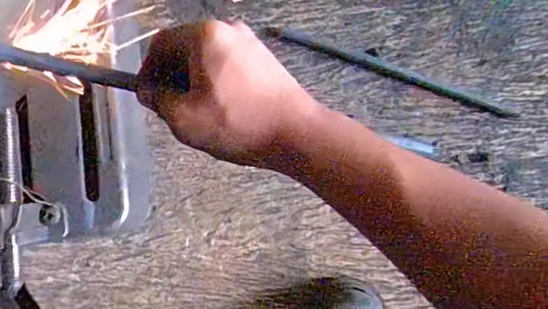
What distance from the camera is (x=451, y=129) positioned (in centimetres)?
51.5

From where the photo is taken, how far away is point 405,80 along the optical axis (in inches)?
20.33

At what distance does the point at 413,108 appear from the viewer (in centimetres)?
51.6

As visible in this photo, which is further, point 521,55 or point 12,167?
point 521,55

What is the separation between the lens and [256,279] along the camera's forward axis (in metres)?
0.50

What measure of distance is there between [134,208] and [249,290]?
0.496 feet

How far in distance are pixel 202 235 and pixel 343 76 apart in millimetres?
234

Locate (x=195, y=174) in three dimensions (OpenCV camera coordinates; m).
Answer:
(-0.086, 0.021, 0.502)

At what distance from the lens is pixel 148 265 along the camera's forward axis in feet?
1.62

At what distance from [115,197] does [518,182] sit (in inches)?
16.86

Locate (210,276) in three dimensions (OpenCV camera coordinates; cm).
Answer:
(-6.8, 13.1, 49.5)

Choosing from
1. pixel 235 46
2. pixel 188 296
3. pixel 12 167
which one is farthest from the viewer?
pixel 188 296

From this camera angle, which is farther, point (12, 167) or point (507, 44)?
point (507, 44)

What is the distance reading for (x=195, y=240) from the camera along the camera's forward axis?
49.7cm

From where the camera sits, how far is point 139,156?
1.627 ft

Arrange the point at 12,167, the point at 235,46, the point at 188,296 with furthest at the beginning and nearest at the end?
the point at 188,296 > the point at 12,167 > the point at 235,46

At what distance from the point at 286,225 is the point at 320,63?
0.606 feet

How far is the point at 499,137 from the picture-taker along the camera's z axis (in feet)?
1.68

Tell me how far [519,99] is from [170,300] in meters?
0.44

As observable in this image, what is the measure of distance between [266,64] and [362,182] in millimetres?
91

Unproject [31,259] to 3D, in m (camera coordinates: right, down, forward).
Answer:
(-0.257, 0.111, 0.487)

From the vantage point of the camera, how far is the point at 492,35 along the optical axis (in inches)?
20.52

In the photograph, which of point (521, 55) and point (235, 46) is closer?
point (235, 46)
